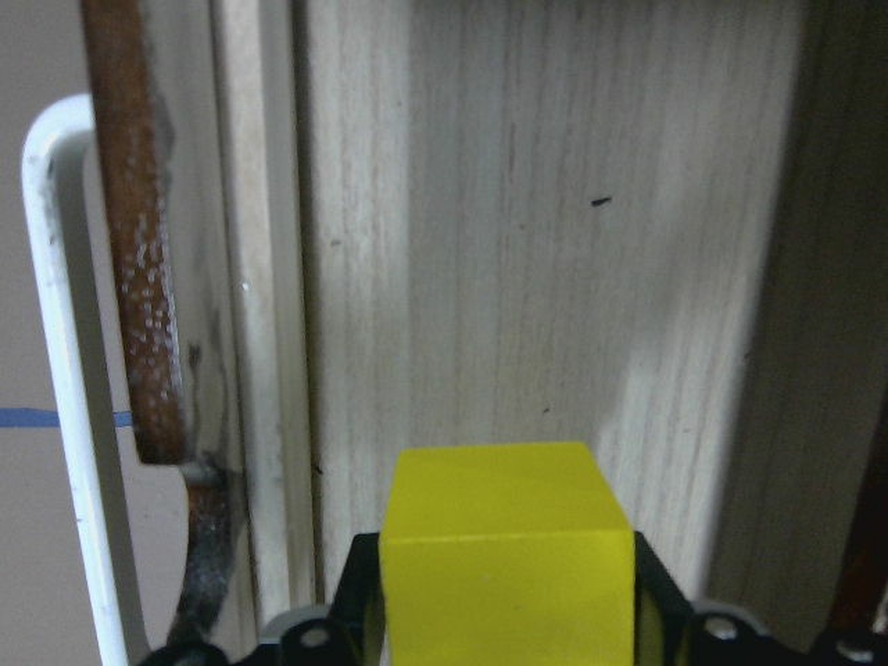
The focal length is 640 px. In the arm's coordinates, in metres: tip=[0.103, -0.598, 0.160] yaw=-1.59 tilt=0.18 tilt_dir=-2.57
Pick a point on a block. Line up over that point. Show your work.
Block: at (507, 557)
Spot straight below the gripper: (497, 566)
Gap right in the picture: about -0.003 m
Gap up in the picture: about 0.023 m
Picture right, in the arm's axes = (cos(yaw), sin(yaw)) = (cos(-1.59), sin(-1.59)) = (-0.019, -1.000)
Picture up, in the arm's axes = (-sin(yaw), cos(yaw)) = (1.000, -0.019)
Move = gap right * picture right + gap up * picture up = -0.003 * (-0.019, -1.000) + 0.023 * (1.000, -0.019) = (0.023, 0.003) m
Target = tip + move = (0.103, -0.598) + (0.023, 0.003) = (0.126, -0.595) m
Distance to move = sqrt(0.023^2 + 0.003^2) = 0.023 m
Lined up before the move (within 0.02 m)? 0.023 >= 0.02, so no
